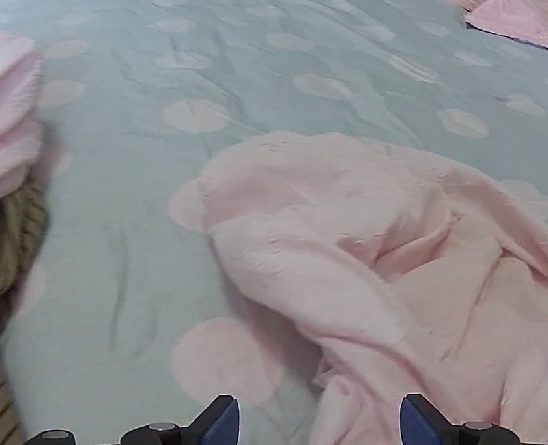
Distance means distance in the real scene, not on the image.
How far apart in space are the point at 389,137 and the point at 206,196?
0.256m

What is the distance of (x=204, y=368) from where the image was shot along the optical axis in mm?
290

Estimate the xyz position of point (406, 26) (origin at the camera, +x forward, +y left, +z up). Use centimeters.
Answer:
(83.8, -23.5, 37.2)

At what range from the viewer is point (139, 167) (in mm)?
435

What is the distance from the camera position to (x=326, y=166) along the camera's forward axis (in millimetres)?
357

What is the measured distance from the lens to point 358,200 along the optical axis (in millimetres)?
333

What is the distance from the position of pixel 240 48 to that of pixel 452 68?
32.8 cm

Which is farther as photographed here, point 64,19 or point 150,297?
point 64,19

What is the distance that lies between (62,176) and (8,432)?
24.9cm

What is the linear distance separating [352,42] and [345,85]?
0.165m

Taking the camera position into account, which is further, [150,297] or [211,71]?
[211,71]

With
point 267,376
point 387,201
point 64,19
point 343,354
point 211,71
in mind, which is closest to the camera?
point 343,354

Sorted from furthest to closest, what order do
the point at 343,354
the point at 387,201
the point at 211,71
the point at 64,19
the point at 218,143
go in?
the point at 64,19 > the point at 211,71 > the point at 218,143 > the point at 387,201 > the point at 343,354

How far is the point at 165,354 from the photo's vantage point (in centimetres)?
29.4

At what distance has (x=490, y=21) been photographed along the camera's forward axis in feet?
3.051

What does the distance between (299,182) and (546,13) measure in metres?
1.018

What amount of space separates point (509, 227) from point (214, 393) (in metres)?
0.261

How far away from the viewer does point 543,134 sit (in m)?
0.597

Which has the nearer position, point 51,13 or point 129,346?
point 129,346

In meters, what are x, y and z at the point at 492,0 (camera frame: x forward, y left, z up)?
(0.950, -0.473, 0.520)

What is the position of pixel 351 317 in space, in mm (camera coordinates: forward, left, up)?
(258, -42, -51)

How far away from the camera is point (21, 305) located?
1.007ft

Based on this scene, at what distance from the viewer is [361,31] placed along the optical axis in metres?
0.773
